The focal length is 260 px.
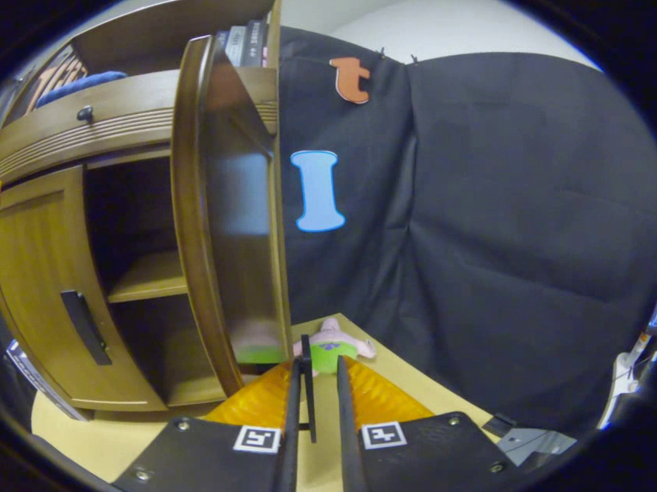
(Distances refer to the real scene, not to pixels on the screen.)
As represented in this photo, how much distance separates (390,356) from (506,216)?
622 mm

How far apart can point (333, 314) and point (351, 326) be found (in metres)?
0.152

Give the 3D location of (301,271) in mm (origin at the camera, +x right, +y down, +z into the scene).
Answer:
(-92, 98, 833)

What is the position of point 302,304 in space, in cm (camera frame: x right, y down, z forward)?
(-9.2, 24.2, 87.3)

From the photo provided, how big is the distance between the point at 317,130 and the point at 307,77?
0.250 meters

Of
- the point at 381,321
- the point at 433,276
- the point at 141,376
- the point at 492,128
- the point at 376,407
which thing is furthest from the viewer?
the point at 381,321

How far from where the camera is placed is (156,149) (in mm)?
236

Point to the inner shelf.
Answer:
(150,277)

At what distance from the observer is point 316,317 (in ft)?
3.004

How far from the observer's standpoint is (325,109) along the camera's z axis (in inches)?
29.11

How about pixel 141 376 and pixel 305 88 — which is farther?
pixel 305 88

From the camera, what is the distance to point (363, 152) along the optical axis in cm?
83.7

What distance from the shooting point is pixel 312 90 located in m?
0.702

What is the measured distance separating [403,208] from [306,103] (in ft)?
1.920

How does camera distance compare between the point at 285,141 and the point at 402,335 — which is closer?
the point at 285,141

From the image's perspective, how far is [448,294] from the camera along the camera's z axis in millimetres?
884

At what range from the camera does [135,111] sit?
202 mm

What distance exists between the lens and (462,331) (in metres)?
0.829
